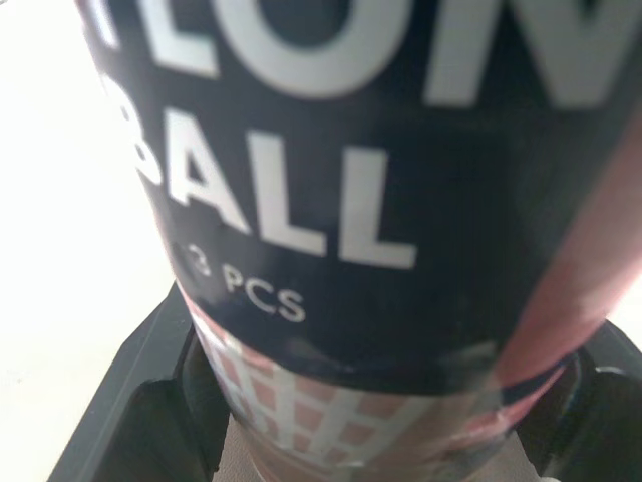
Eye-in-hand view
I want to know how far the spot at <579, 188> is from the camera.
3.6 centimetres
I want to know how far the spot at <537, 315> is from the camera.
4.6 centimetres
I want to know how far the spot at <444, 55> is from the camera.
3.0 centimetres
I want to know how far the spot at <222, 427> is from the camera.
6.9 centimetres
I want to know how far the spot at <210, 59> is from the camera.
3.4 centimetres
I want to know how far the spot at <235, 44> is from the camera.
3.3 centimetres
